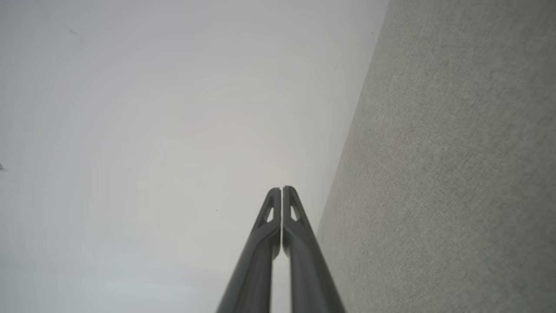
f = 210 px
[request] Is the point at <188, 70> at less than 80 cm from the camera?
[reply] Yes.
